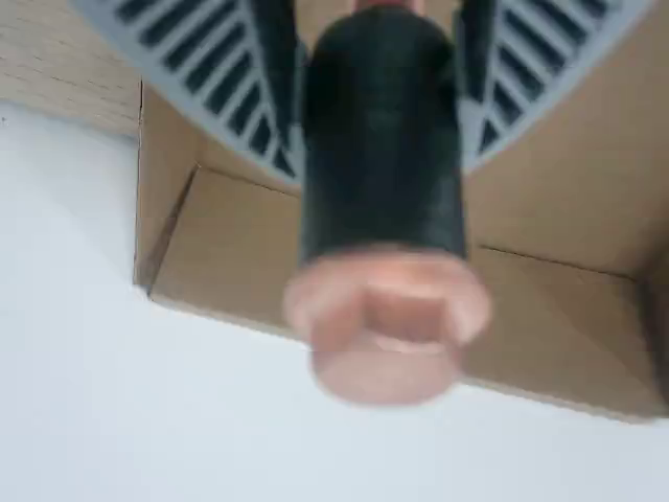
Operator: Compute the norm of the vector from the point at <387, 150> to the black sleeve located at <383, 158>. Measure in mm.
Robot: 2 millimetres
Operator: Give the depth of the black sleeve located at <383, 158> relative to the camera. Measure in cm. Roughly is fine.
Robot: 10 centimetres
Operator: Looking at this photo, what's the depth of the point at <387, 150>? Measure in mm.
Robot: 102 millimetres
